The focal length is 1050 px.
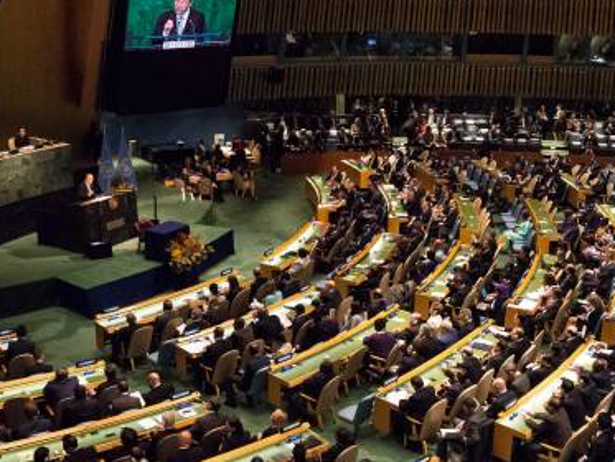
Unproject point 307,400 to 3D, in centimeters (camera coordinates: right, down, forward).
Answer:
(0, 229, 1436)

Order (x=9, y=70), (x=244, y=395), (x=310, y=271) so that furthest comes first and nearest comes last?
1. (x=9, y=70)
2. (x=310, y=271)
3. (x=244, y=395)

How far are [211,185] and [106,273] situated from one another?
6.32m

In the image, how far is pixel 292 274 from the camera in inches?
748

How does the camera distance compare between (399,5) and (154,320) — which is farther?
(399,5)

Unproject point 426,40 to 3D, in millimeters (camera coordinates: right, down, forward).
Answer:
(3559, -5708, 31408)

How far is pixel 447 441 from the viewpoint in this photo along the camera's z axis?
42.1ft

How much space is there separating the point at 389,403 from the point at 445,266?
18.7ft

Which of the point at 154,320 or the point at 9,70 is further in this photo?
the point at 9,70

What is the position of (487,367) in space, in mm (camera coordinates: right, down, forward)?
(2451, 1854, 14331)

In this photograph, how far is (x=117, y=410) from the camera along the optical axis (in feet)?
43.2

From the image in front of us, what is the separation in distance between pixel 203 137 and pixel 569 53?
11.3m

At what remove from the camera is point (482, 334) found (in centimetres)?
1569

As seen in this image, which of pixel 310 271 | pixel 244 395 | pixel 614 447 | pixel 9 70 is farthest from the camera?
pixel 9 70

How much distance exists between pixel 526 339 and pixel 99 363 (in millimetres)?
6231

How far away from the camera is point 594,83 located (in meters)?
31.0

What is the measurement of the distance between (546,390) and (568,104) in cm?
2074

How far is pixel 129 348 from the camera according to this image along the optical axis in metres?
16.2

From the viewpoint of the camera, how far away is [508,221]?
77.7 ft

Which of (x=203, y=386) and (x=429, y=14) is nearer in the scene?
(x=203, y=386)

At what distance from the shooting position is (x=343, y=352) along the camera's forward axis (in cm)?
1535

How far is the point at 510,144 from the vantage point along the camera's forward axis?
30.1m

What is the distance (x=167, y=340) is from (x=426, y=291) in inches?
180
